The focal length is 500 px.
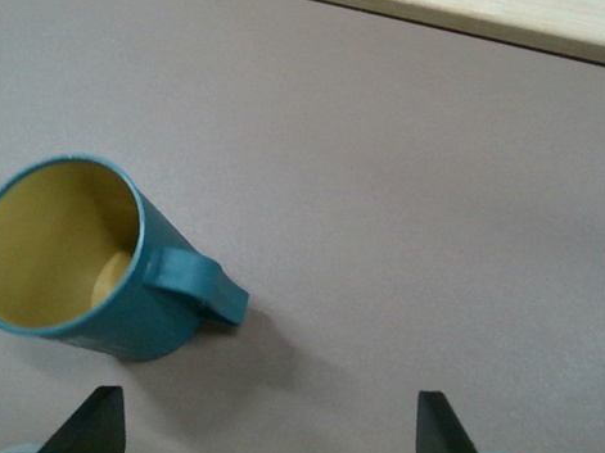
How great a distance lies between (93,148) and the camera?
1.131ft

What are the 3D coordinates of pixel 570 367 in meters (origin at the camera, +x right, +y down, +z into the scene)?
(0.132, 0.070, 0.243)

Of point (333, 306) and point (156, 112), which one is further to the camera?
point (156, 112)

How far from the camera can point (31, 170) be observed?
0.229 m

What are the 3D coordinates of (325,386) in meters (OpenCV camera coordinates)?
(0.012, 0.083, 0.258)

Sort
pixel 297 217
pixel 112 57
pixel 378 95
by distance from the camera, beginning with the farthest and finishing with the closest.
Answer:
pixel 112 57 > pixel 378 95 > pixel 297 217

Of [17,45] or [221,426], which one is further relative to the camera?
[17,45]

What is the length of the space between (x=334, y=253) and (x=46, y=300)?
154 millimetres

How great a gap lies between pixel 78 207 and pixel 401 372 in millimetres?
186

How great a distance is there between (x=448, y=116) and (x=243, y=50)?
15.3 centimetres

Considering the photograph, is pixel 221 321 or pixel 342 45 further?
pixel 342 45

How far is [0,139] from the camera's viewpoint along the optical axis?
362 mm

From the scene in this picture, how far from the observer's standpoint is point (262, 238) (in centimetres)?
29.7

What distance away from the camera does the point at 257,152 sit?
32.2cm

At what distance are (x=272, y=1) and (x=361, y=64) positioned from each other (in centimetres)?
9.3

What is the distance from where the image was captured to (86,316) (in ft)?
0.628

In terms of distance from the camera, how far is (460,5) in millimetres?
324

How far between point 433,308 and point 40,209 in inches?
8.11

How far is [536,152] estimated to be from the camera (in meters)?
0.292

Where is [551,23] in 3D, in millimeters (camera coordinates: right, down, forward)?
(155, -126, 308)

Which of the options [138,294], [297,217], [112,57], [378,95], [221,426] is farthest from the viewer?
[112,57]

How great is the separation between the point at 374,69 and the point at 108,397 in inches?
10.50

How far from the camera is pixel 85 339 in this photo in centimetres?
20.9
